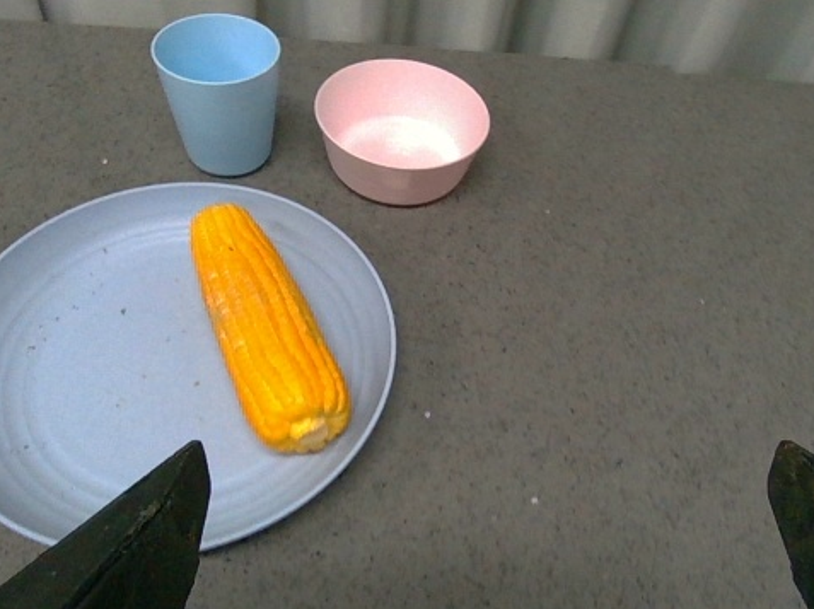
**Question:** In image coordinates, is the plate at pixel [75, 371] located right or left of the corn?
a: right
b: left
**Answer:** b

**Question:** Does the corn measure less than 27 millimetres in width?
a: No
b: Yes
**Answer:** a

